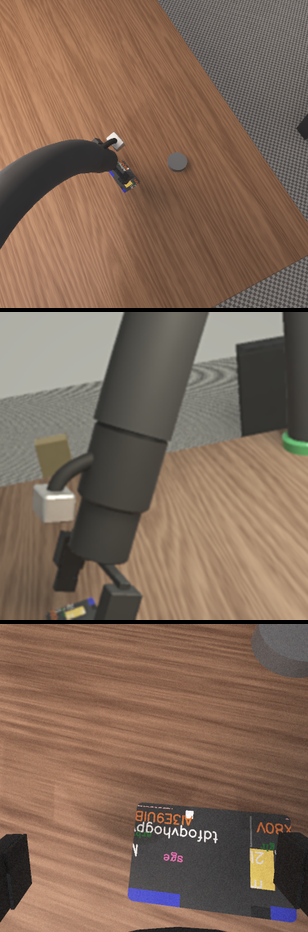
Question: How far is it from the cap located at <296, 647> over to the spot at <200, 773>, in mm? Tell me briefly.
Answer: That's roughly 98 millimetres.

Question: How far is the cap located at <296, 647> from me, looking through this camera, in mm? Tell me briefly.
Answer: 161 millimetres, roughly.

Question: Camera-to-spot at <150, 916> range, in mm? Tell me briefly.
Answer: It's 133 millimetres away.

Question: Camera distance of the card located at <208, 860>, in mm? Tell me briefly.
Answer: That's 140 millimetres.

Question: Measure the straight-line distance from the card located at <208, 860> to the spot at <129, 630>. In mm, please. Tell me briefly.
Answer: 172 millimetres

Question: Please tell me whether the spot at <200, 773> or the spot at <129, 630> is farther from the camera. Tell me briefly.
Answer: I think the spot at <129, 630>.

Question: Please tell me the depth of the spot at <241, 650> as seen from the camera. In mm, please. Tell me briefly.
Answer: I'd estimate 180 millimetres.

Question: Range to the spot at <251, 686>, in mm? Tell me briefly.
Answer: About 171 millimetres from the camera.

